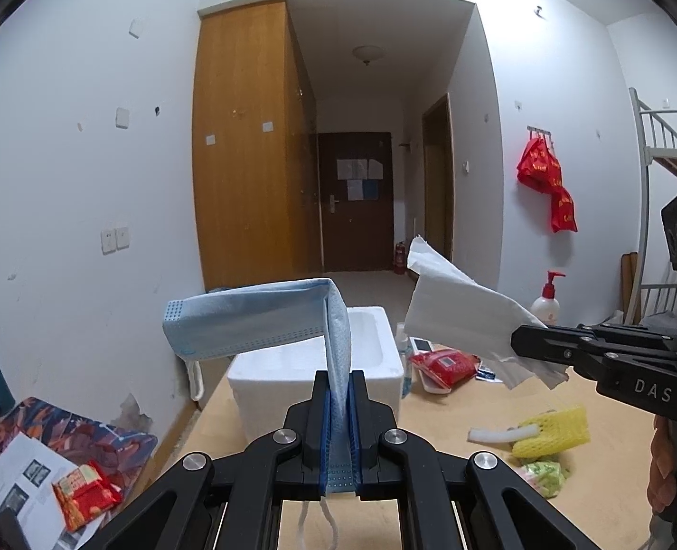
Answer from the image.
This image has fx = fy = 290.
Which is farther from the spot the photo was taken from, the spot at (356,85) or the spot at (314,509)?
=> The spot at (356,85), I'd say.
Distance from camera: which is greater, the spot at (507,279) or the spot at (361,544)?
=> The spot at (507,279), I'd say.
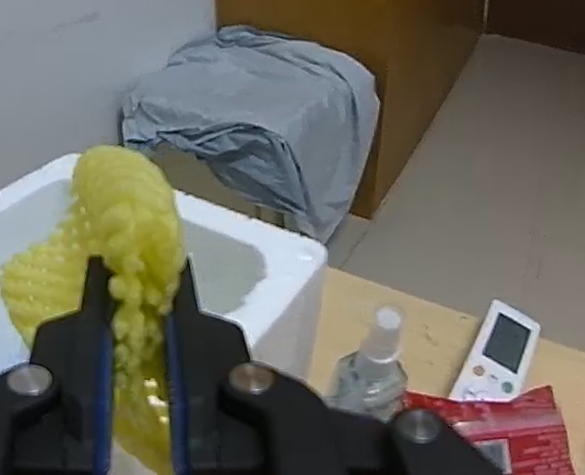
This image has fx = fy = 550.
Which is farther from the spot the photo was taken from, the spot at (554,285) or the spot at (180,197)?
=> The spot at (554,285), I'd say.
Distance from camera: which is greater, the spot at (567,28) or the spot at (208,232)?
=> The spot at (567,28), I'd say.
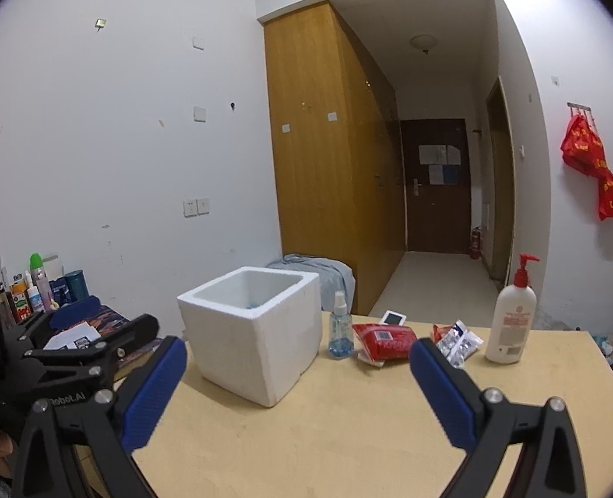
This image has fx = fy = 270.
Which is farther from the spot the photo was taken from, the spot at (373,170) or the spot at (373,364)?
=> The spot at (373,170), I'd say.
Distance from camera: which is greater, the spot at (411,247) or the spot at (280,156)?
=> The spot at (411,247), I'd say.
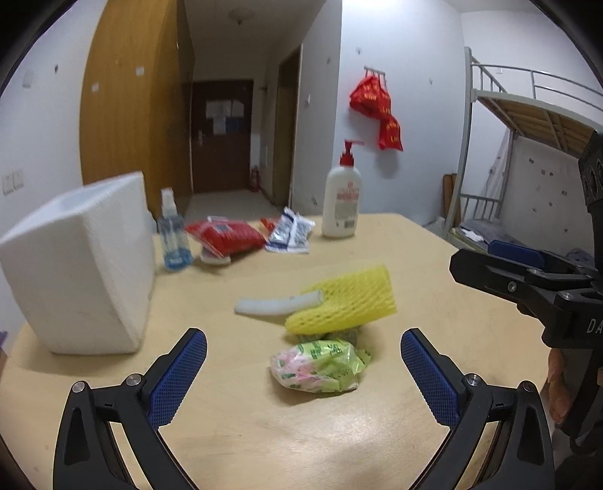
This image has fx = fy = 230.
Which is farther from the spot the photo was taken from, the spot at (319,195) or the spot at (435,409)?
=> The spot at (319,195), I'd say.
Distance from camera: which is greater, the spot at (188,90) or the spot at (240,452)?
=> The spot at (188,90), I'd say.
